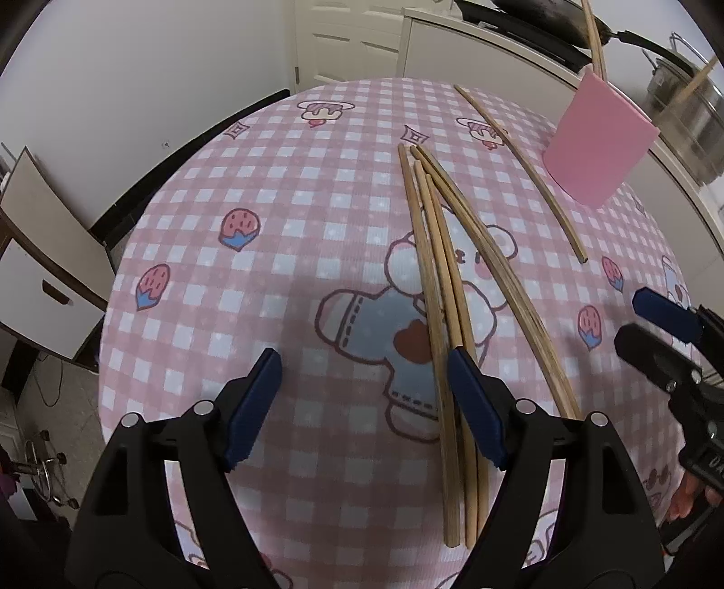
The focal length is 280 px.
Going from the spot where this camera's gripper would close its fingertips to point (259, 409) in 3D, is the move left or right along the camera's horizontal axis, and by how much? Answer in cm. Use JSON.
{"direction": "left", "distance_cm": 3.7}

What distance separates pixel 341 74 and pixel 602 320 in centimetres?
142.7

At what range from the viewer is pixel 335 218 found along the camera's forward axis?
160mm

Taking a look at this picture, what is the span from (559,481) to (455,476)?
0.225ft

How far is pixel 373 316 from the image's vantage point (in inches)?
5.28

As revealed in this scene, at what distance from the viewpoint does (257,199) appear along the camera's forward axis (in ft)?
0.54

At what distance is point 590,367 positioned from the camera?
124 millimetres

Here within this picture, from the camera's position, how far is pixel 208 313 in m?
0.13

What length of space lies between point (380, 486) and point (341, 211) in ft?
0.48

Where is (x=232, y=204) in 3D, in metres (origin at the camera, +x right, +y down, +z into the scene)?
(-0.085, -0.048, 0.162)

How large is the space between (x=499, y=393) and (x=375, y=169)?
0.16 meters

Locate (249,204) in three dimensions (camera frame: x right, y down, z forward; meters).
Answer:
(-0.073, -0.047, 0.162)

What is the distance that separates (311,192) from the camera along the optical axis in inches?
6.65

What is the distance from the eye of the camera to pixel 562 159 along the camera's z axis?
7.25 inches

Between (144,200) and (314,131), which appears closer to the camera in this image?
(314,131)

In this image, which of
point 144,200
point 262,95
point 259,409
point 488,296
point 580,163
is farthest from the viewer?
point 262,95

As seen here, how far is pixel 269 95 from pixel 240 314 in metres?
1.67

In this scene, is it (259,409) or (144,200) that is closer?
(259,409)

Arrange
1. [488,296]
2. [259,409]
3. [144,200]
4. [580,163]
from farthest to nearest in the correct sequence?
[144,200]
[580,163]
[488,296]
[259,409]

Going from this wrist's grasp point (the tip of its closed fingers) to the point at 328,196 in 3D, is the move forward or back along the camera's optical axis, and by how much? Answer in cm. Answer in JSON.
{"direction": "forward", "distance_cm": 3.8}

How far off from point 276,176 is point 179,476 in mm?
190

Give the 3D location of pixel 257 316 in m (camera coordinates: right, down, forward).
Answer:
(-0.052, 0.018, 0.130)

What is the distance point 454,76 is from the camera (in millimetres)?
402

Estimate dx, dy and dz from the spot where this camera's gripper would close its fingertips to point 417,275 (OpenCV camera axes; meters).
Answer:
(0.028, -0.037, 0.015)

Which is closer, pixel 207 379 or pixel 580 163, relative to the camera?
pixel 207 379

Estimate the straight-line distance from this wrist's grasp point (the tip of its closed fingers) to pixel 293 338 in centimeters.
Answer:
3.4

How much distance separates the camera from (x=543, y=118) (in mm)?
267
